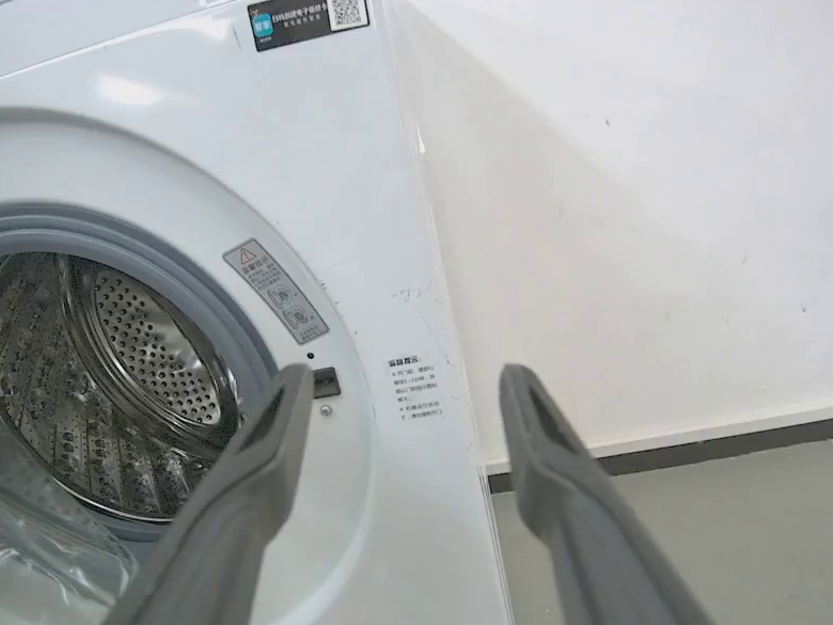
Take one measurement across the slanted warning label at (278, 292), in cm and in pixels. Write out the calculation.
Actual size ≈ 8.1 cm
Opposite edges: (238, 246), (317, 336)
Apparent size = √((317 − 238)² + (336 − 246)²) = 120 px
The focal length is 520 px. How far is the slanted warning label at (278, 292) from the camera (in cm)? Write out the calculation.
Distance = focal length × actual size / apparent size = 520 × 8.1 / 120 = 35.1 cm
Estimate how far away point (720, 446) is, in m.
0.91
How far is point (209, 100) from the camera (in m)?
0.31
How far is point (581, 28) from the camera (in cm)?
73.0
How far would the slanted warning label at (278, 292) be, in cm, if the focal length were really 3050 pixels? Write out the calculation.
Distance = focal length × actual size / apparent size = 3050 × 8.1 / 120 = 205.9 cm
